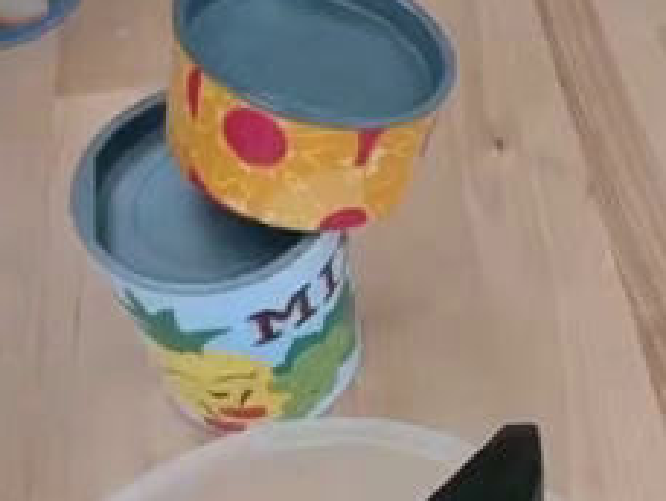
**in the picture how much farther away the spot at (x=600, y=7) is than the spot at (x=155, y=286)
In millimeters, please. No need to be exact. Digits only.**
160

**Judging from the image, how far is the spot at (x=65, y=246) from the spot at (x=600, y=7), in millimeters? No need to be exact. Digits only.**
228

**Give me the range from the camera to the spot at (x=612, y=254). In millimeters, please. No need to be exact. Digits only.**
315

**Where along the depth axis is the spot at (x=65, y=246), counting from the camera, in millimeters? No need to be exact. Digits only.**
334

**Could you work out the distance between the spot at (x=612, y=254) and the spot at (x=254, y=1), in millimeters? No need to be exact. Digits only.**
153

